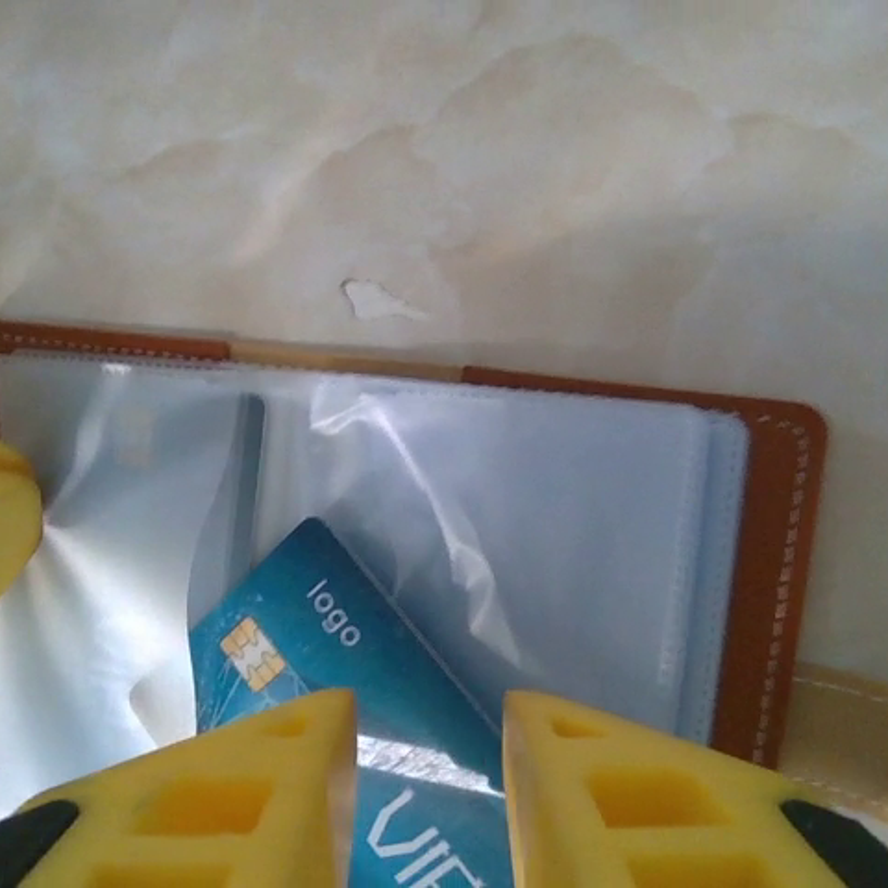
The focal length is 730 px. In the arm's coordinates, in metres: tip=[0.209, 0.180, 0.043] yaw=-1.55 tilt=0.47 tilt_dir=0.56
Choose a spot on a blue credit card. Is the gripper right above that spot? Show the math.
Blue credit card: pixel (306, 624)
Going straight down, the gripper lands at: (478, 648)
Error right in the image ≈ -0.028 m
Error up in the image ≈ 0.006 m
Image right, in the arm's axes = (cos(yaw), sin(yaw)) = (cos(-1.55), sin(-1.55)) = (0.021, -1.000)
Image up, in the arm's axes = (-sin(yaw), cos(yaw)) = (1.000, 0.021)
Move = error right * image right + error up * image up = -0.028 * (0.021, -1.000) + 0.006 * (1.000, 0.021) = (0.005, 0.028) m
Goal = tip + move = (0.209, 0.180) + (0.005, 0.028) = (0.214, 0.208) m
Distance to move = sqrt(0.005^2 + 0.028^2) = 0.028 m
Lined up (within 0.02 m)? 0.028 >= 0.02, so no
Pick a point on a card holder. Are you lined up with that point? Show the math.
Card holder: pixel (367, 402)
Going straight down, the gripper lands at: (478, 648)
Error right in the image ≈ -0.020 m
Error up in the image ≈ 0.042 m
Image right, in the arm's axes = (cos(yaw), sin(yaw)) = (cos(-1.55), sin(-1.55)) = (0.021, -1.000)
Image up, in the arm's axes = (-sin(yaw), cos(yaw)) = (1.000, 0.021)
Move = error right * image right + error up * image up = -0.020 * (0.021, -1.000) + 0.042 * (1.000, 0.021) = (0.042, 0.021) m
Goal = tip + move = (0.209, 0.180) + (0.042, 0.021) = (0.251, 0.201) m
Distance to move = sqrt(0.042^2 + 0.021^2) = 0.047 m
Lined up (within 0.02 m)? 0.047 >= 0.02, so no
